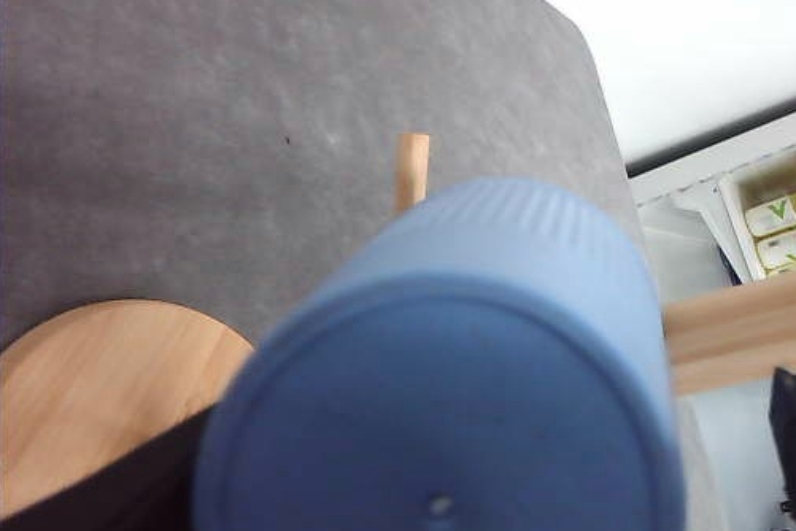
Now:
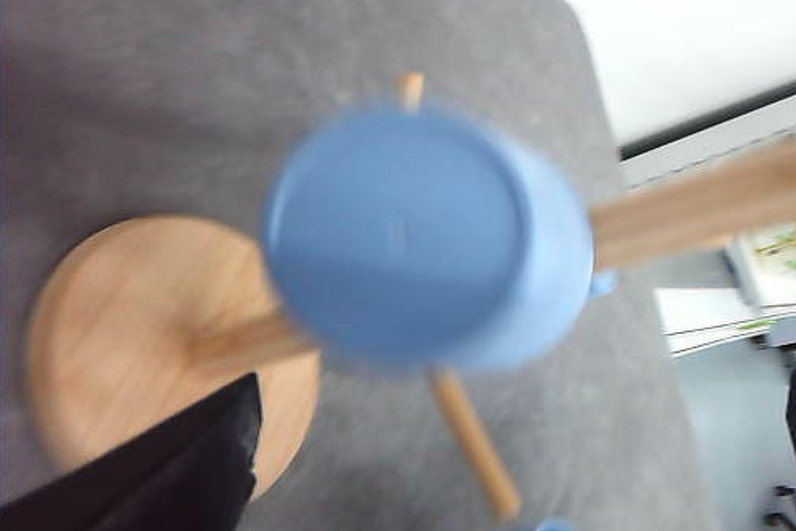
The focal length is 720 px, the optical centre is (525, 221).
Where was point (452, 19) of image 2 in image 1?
[452, 45]
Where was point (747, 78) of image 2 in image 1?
[757, 93]
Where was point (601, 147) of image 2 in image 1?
[611, 172]
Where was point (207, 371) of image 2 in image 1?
hidden
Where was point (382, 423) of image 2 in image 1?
hidden
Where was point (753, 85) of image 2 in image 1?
[763, 100]
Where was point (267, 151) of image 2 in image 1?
[247, 209]
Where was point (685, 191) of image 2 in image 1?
[787, 299]
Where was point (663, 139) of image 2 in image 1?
[670, 155]
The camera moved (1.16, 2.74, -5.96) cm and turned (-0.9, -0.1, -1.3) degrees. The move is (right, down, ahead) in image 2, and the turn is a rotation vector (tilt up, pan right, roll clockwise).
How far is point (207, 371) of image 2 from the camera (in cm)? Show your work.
Same point in image 1: hidden, so can't triangulate
Estimated depth ≈ 34.9 cm
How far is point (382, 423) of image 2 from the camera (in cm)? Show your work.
Same point in image 1: hidden, so can't triangulate
Estimated depth ≈ 47.2 cm
